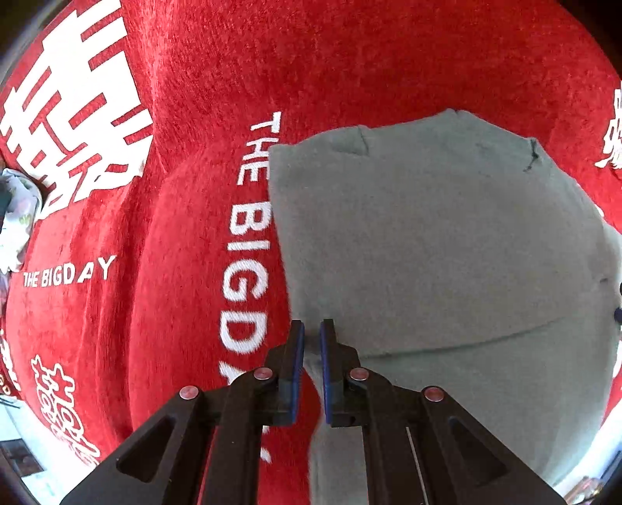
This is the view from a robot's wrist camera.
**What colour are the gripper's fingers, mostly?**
They are mostly black.

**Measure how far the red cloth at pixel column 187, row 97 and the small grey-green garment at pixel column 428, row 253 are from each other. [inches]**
10 in

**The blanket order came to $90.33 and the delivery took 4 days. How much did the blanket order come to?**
$90.33

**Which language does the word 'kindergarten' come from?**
The word 'kindergarten' comes from German.

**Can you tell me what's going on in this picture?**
A two-fingered gripper is positioned over a folded garment lying on a large printed cloth.

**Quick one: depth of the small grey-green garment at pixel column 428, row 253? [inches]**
6 in

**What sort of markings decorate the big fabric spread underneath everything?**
White lettering and ornate symbols

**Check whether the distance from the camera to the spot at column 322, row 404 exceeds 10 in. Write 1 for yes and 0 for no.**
0

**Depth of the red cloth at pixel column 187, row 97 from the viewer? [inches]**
7 in

